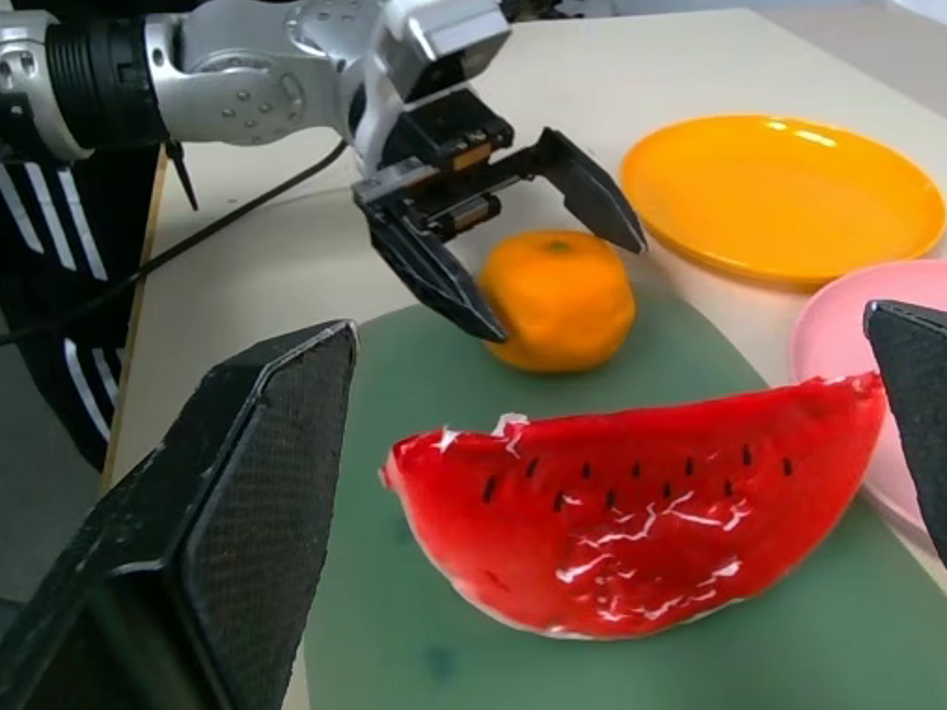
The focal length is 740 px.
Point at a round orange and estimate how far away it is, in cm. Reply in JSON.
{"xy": [556, 286], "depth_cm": 29.8}
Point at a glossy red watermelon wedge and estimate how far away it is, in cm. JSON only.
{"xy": [621, 524], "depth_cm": 22.2}
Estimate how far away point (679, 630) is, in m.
0.244
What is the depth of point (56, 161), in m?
0.331
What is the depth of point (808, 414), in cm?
22.5
